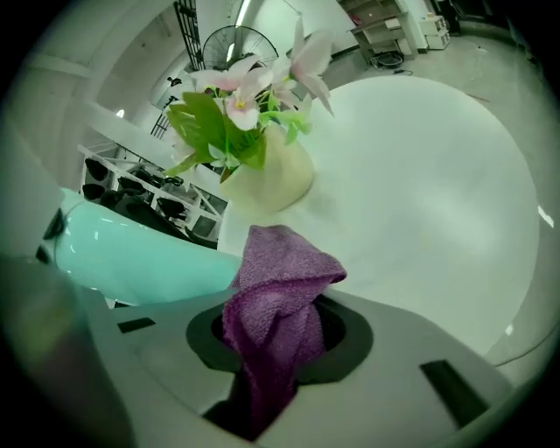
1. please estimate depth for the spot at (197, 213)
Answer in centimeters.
123.2cm
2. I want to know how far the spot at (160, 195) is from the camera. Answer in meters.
0.948m
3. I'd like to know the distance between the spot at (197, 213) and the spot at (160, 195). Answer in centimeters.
40.1cm
